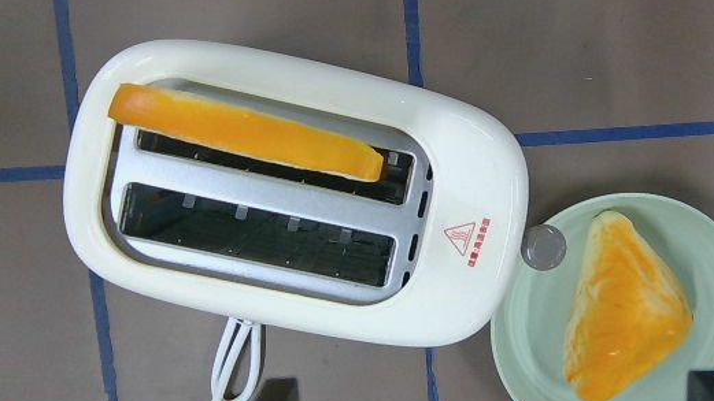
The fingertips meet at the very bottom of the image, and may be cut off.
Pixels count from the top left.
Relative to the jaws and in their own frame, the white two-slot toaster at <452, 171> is 0.7 cm left, 3.8 cm up and 15.0 cm forward.
